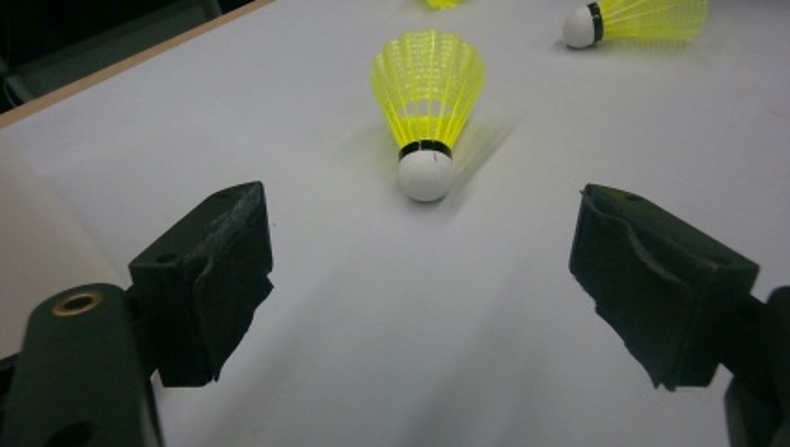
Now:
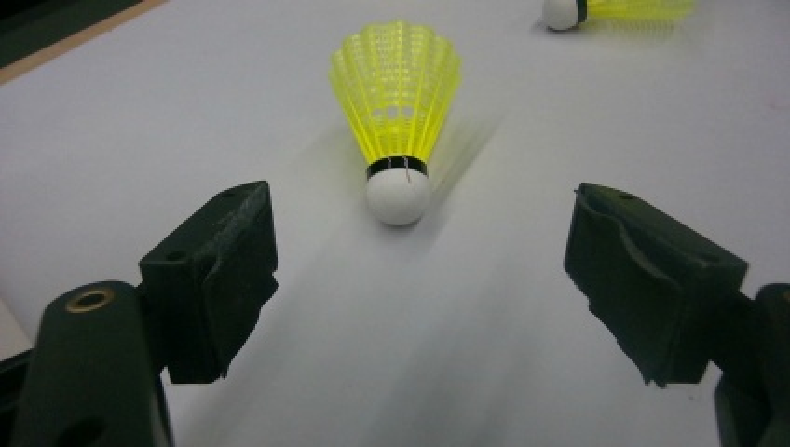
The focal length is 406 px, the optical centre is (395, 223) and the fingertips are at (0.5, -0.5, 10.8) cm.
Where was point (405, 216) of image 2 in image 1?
[431, 193]
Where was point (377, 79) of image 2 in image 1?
[411, 76]
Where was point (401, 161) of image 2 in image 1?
[430, 143]
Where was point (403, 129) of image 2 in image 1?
[432, 118]
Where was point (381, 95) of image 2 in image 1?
[414, 90]
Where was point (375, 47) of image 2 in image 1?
[411, 50]
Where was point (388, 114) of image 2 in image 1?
[419, 106]
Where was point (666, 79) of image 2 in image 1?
[675, 90]
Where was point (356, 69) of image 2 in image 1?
[393, 69]
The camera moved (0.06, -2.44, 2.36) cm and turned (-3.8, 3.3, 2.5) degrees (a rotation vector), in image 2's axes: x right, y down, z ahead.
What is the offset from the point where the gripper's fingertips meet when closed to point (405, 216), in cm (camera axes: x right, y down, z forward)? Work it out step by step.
Same point in image 1: (431, 193)
Lens distortion: small
With the camera's turn undone = (431, 193) rotated by (3.8, -3.3, -2.5) degrees = (406, 165)
Shift in y = 165 - 216 = -51 px
Pixels from centre = 165 - 223 = -58 px
Depth = (focal length * move down - pixels from centre * move ahead) / shift = (406 * (-2.44) - (-58) * 2.36) / (-51) = (-990.64 - (-136.88)) / (-51) = -853.76 / (-51) = 16.7 cm
Right of the camera = (x - centre x) * depth / focal length = (405 - 395) * 16.7 / 406 = 0.4 cm
Down from the camera = (y - centre y) * depth / focal length = (216 - 223) * 16.7 / 406 = -0.3 cm
From the fingertips = (right, down, depth) - fingertips = (0.4, -0.3, 16.7) - (0.5, -0.5, 10.8) = (-0.1, 0.2, 5.9) cm
Between the fingers? no
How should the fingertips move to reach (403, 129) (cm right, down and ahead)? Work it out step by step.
Same point in image 1: (432, 118)
Lens distortion: small
With the camera's turn undone = (432, 118) rotated by (3.8, -3.3, -2.5) degrees = (404, 88)
Shift in y = 88 - 129 = -41 px
Pixels from centre = 88 - 223 = -135 px
Depth = (focal length * move down - pixels from centre * move ahead) / shift = (406 * (-2.44) - (-135) * 2.36) / (-41) = (-990.64 - (-318.6)) / (-41) = -672.04 / (-41) = 16.4 cm
Right of the camera = (x - centre x) * depth / focal length = (403 - 395) * 16.4 / 406 = 0.3 cm
Down from the camera = (y - centre y) * depth / focal length = (129 - 223) * 16.4 / 406 = -3.8 cm
From the fingertips = (right, down, depth) - fingertips = (0.3, -3.8, 16.4) - (0.5, -0.5, 10.8) = (-0.2, -3.3, 5.6) cm
Between the fingers? no
